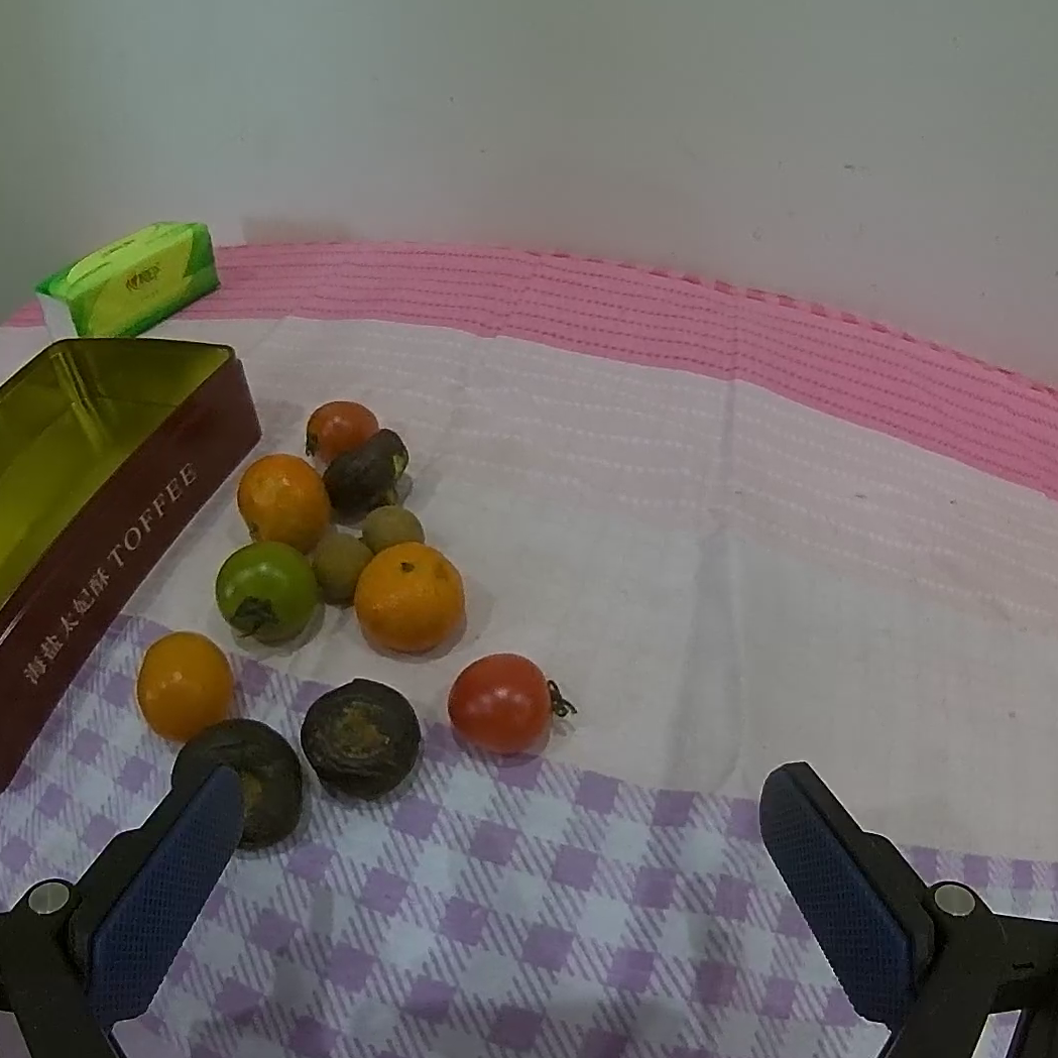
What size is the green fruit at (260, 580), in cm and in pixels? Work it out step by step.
True size ≈ 3.7 cm
Edge pixels: (243, 546), (289, 637)
Size in the image = √((289 − 243)² + (637 − 546)²) = 102 px
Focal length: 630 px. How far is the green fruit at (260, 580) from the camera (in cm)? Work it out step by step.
Depth = focal length × true size ÷ size in the image = 630 × 3.7 ÷ 102 = 22.9 cm
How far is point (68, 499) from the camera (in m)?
0.28
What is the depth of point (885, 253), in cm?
35.6
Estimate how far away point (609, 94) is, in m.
0.34
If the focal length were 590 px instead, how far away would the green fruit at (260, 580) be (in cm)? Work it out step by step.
Depth = focal length × true size ÷ size in the image = 590 × 3.7 ÷ 102 = 21.4 cm
